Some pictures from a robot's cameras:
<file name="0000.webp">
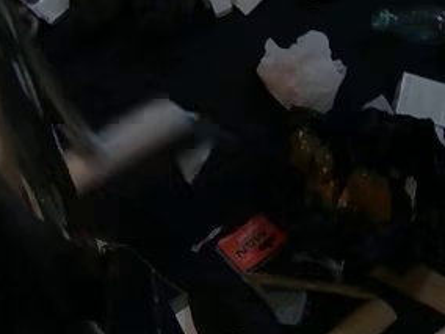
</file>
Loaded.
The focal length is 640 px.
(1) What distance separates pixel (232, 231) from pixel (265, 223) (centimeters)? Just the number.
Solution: 3.4
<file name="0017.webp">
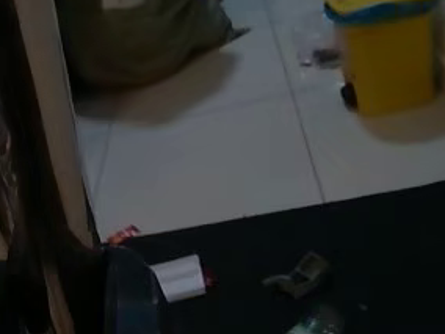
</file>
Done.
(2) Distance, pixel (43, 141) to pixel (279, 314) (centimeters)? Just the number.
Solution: 90.9
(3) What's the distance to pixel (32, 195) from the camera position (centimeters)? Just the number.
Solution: 8.6
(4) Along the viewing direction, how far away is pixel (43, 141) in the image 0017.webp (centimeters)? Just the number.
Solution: 8.4
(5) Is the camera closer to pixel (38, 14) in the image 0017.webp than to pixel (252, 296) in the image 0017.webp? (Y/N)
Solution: Y
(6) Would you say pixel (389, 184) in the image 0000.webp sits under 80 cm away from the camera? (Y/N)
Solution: Y
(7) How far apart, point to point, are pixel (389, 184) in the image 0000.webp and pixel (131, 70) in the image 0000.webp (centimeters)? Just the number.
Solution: 29.5
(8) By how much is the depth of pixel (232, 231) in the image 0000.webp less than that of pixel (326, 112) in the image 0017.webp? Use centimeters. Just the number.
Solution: 77.3
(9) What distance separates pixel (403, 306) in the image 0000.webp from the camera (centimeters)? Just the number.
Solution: 64.0
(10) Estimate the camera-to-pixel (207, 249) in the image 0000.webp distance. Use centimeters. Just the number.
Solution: 63.9
